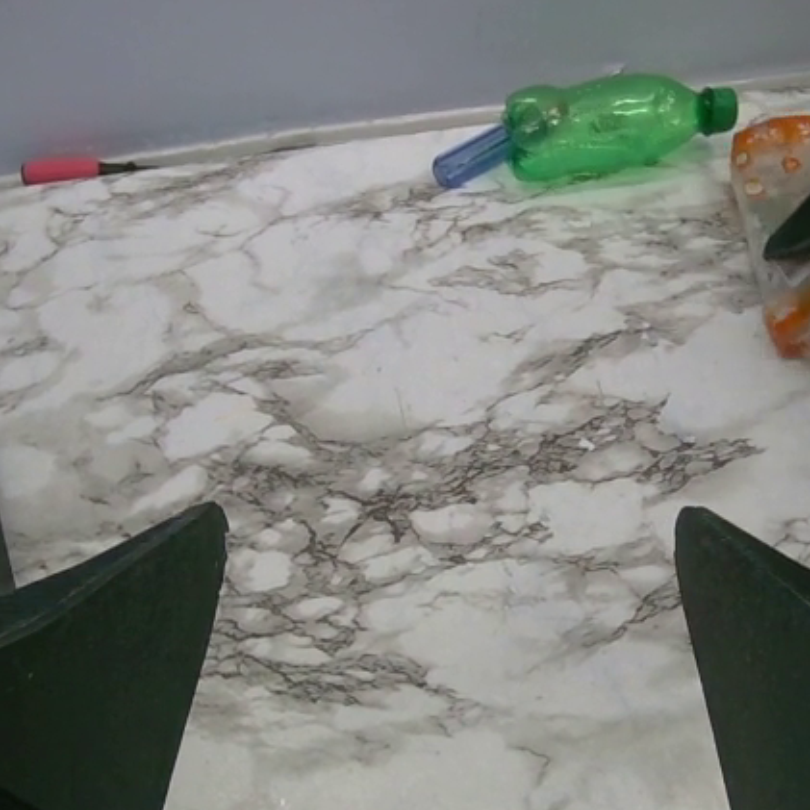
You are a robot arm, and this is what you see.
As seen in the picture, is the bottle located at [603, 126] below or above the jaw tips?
The bottle located at [603, 126] appears above the jaw tips in the picture.

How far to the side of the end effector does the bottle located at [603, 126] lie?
My estimate is 8.8 centimetres to the right.

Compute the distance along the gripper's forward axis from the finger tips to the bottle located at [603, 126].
Estimated 40.3 centimetres.

